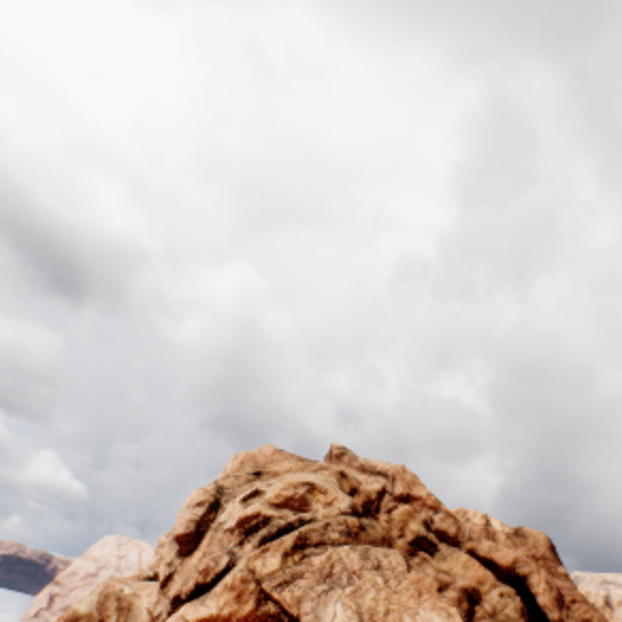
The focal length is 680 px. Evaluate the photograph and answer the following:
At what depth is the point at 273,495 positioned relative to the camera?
38627 mm

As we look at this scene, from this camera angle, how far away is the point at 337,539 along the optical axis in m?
37.4

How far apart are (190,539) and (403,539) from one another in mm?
13070

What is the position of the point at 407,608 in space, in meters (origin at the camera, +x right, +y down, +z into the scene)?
(5.18, 16.57, 33.98)

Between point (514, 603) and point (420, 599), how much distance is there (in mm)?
8237

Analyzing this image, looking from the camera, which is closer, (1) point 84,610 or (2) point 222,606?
(2) point 222,606

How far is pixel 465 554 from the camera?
1616 inches

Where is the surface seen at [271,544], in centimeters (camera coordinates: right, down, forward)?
(-211, 1351, 3584)

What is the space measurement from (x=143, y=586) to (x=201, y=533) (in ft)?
42.7

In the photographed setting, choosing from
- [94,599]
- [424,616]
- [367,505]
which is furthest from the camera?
[94,599]

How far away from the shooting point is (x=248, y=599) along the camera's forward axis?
33.8 metres

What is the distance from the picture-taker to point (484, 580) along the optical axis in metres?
39.6

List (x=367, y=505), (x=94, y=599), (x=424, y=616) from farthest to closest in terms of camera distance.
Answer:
1. (x=94, y=599)
2. (x=367, y=505)
3. (x=424, y=616)

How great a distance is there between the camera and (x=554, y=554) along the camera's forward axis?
49.6 meters

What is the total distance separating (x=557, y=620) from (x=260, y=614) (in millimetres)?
19300

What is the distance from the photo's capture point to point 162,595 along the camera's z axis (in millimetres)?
38542

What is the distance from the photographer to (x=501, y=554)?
1626 inches

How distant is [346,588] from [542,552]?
2191 cm

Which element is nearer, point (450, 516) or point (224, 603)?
point (224, 603)

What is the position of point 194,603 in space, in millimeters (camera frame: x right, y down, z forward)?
(-6117, 16239, 34544)

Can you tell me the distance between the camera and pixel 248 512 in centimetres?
3749

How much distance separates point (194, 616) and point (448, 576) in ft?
50.2
